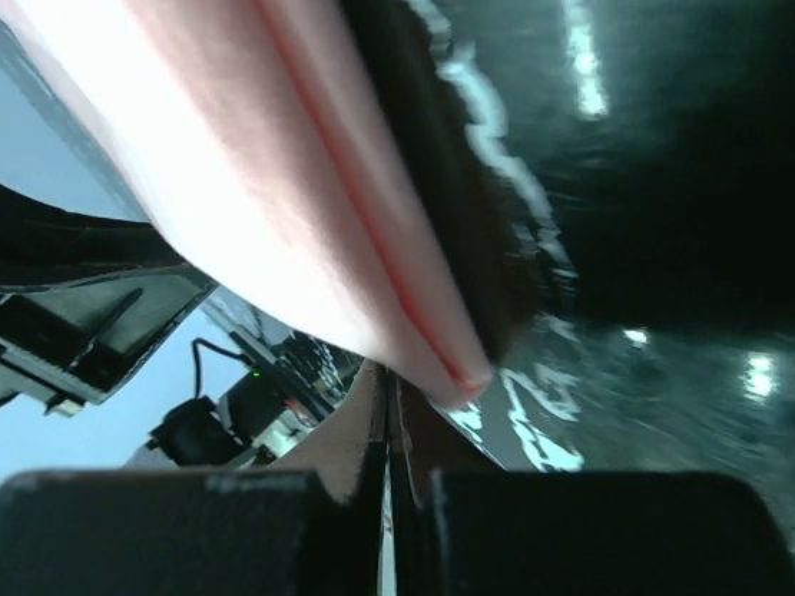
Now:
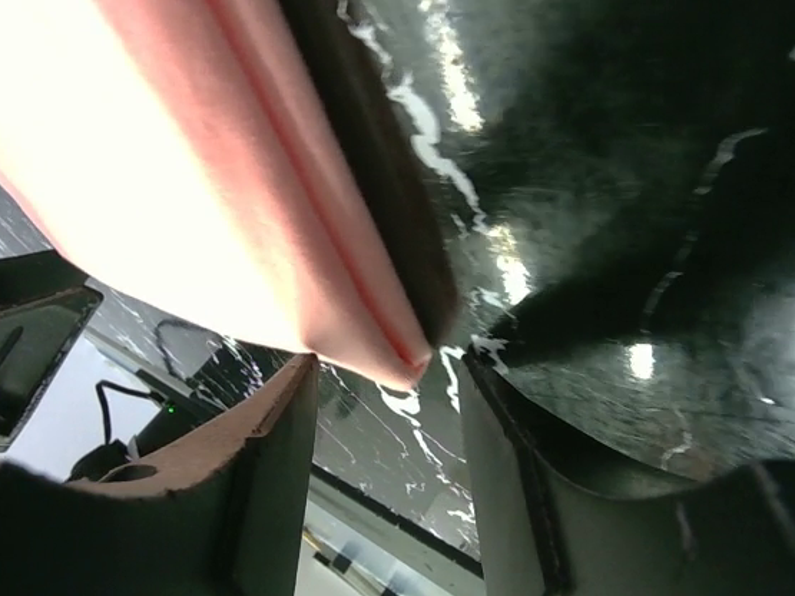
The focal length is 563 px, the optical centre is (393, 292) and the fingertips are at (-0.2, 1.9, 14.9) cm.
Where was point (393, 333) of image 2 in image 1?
[442, 348]
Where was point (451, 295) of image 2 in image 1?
[513, 317]
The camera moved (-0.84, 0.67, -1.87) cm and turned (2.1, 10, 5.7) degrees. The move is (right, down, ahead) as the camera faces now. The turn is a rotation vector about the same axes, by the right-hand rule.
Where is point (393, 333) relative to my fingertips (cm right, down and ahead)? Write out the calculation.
Same point in image 1: (442, 348)
Lens distortion: small
Corrected for the turn = (442, 348) rotated by (-2.1, -10, -5.7) degrees = (350, 369)
Shift in x = 350 - 393 = -43 px
Pixels from centre = 350 - 393 = -43 px
Depth = (focal length * move right - pixels from centre * move ahead) / shift = (563 * (-0.84) - (-43) * (-1.87)) / (-43) = (-472.92 - 80.41) / (-43) = -553.33 / (-43) = 12.9 cm
Right of the camera = (x - centre x) * depth / focal length = (393 - 393) * 12.9 / 563 = 0.0 cm
Down from the camera = (y - centre y) * depth / focal length = (333 - 292) * 12.9 / 563 = 0.9 cm
From the fingertips = (right, down, depth) - fingertips = (0.0, 0.9, 12.9) - (-0.2, 1.9, 14.9) = (0.2, -1.0, -2.0) cm
If I closed now, would that point be between the fingertips? no
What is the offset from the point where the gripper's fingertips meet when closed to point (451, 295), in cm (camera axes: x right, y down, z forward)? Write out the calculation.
Same point in image 1: (513, 317)
Lens distortion: small
Corrected for the turn = (513, 317) rotated by (-2.1, -10, -5.7) degrees = (416, 330)
Shift in x = 416 - 451 = -35 px
Pixels from centre = 416 - 393 = 23 px
Depth = (focal length * move right - pixels from centre * move ahead) / shift = (563 * (-0.84) - 23 * (-1.87)) / (-35) = (-472.92 - (-43.01)) / (-35) = -429.91 / (-35) = 12.3 cm
Right of the camera = (x - centre x) * depth / focal length = (451 - 393) * 12.3 / 563 = 1.3 cm
Down from the camera = (y - centre y) * depth / focal length = (295 - 292) * 12.3 / 563 = 0.1 cm
From the fingertips = (right, down, depth) - fingertips = (1.3, 0.1, 12.3) - (-0.2, 1.9, 14.9) = (1.5, -1.8, -2.6) cm
If I closed now, would that point be between the fingertips? no
